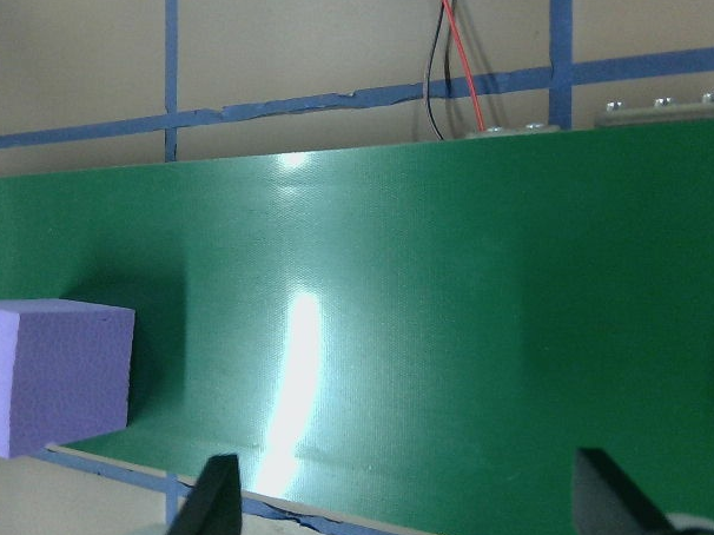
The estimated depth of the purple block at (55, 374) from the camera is 24.7 centimeters.
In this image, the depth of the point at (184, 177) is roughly 25.9 centimeters.
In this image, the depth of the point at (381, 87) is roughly 28.5 centimeters.
